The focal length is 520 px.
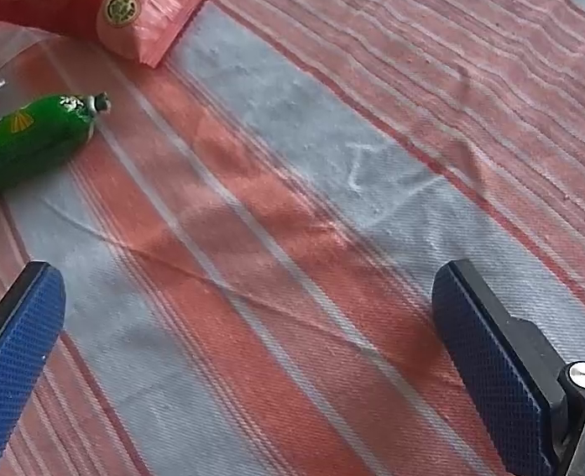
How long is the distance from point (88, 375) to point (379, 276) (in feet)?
0.267

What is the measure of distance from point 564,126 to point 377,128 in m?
0.055

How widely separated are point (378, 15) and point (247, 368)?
0.381 feet

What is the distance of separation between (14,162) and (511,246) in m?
0.150

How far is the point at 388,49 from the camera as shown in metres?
0.152

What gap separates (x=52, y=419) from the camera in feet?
0.421

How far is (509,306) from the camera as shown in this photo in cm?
11.6

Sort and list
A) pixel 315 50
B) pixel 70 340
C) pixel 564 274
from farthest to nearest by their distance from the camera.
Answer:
pixel 315 50, pixel 70 340, pixel 564 274

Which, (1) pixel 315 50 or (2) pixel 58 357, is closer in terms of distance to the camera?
(2) pixel 58 357

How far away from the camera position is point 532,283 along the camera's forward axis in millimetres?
117

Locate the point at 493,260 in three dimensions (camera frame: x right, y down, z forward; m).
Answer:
(0.049, 0.007, 0.121)

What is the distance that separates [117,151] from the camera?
0.159m

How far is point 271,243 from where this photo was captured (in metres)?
0.136

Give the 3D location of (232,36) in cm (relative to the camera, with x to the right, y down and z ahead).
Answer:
(-2.0, -6.9, 16.8)

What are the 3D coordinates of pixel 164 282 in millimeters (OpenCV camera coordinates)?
(-34, 13, 138)

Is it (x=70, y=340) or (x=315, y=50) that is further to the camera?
(x=315, y=50)

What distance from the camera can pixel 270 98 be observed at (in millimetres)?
154

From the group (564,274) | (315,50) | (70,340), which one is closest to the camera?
(564,274)

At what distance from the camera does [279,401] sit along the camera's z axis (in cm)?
12.0

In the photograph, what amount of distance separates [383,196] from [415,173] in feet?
0.036

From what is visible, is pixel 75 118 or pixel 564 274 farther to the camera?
pixel 75 118

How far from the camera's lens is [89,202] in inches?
6.05

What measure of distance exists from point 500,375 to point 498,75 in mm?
93
